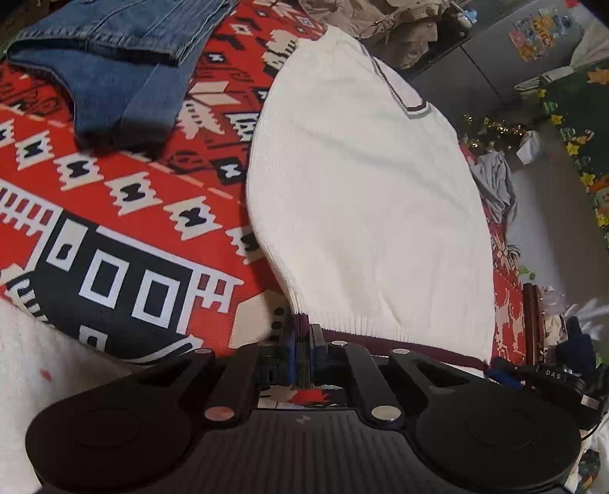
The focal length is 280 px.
**Question:** So how far away from us is point <245, 129> in this picture (metres)? Format: JSON
**Answer:** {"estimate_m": 0.214}

**Question:** What's the camera's distance to the red patterned blanket @ <126, 213> (metres)? Format: JSON
**Answer:** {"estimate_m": 0.146}

**Question:** Quick one: how much further out is point <426, 256> than point <314, 170> (metres)? Format: JSON
**Answer:** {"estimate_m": 0.060}

**Question:** I want to know how far point <150, 204> is from the camera. Report lengths in metres. Format: JSON
**Answer:** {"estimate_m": 0.157}

